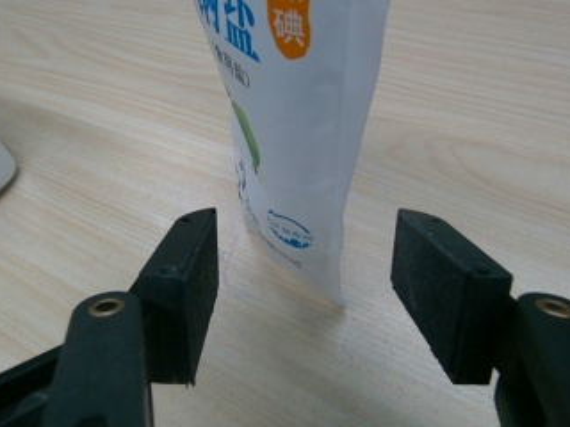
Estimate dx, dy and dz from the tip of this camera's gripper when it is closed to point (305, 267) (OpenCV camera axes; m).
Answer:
(0.002, 0.013, 0.025)

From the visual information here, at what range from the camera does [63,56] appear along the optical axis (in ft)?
0.924

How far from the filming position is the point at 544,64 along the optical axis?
0.804ft

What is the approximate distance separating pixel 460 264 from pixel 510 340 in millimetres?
16

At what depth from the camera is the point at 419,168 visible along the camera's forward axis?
196 mm

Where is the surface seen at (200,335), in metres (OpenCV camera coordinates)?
(-0.018, 0.025, 0.080)

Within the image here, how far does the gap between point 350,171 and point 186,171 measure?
127 mm

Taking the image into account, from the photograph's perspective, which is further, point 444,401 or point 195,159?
point 195,159

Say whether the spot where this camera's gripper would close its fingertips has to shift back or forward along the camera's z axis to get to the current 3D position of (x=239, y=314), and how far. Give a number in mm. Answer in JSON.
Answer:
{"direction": "forward", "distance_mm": 41}

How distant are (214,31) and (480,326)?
0.275 ft

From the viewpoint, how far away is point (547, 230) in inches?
6.73

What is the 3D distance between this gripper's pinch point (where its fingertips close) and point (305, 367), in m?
0.056

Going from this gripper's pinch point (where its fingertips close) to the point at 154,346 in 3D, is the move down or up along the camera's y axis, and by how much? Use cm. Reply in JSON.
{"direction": "down", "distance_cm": 1.9}

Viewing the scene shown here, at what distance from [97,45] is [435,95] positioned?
24.6 cm

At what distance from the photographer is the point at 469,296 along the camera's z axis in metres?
0.071

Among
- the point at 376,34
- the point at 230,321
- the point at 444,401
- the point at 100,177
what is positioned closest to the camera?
the point at 376,34

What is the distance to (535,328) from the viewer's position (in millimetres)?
63

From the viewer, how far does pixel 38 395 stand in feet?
0.198

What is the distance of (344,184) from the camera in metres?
0.097

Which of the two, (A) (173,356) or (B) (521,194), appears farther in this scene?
(B) (521,194)

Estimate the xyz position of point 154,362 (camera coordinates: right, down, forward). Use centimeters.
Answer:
(-2.5, 2.9, 7.4)

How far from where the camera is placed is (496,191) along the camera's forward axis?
0.607 ft

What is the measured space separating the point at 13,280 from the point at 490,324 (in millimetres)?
185

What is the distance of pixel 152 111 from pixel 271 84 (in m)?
0.177

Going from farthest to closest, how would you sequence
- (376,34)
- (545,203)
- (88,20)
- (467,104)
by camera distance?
(88,20) → (467,104) → (545,203) → (376,34)

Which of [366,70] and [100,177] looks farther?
[100,177]

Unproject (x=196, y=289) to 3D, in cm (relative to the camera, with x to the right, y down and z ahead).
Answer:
(-1.8, 1.5, 7.8)
